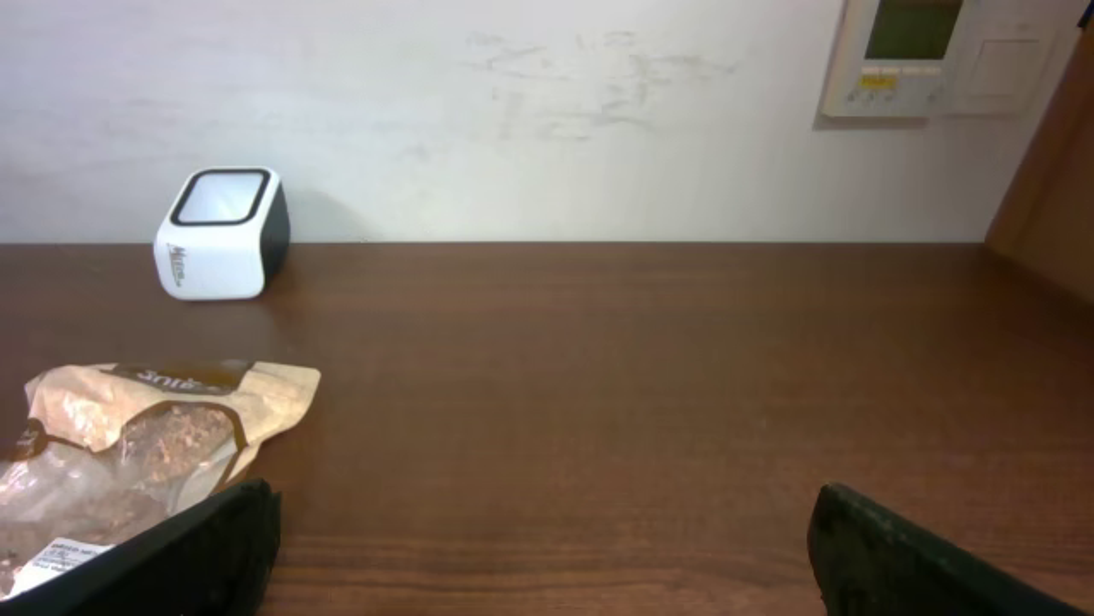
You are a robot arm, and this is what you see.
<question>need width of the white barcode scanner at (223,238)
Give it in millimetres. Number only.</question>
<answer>116</answer>
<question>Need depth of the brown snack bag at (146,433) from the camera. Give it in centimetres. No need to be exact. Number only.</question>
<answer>30</answer>
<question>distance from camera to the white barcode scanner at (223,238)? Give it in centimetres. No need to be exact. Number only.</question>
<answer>48</answer>
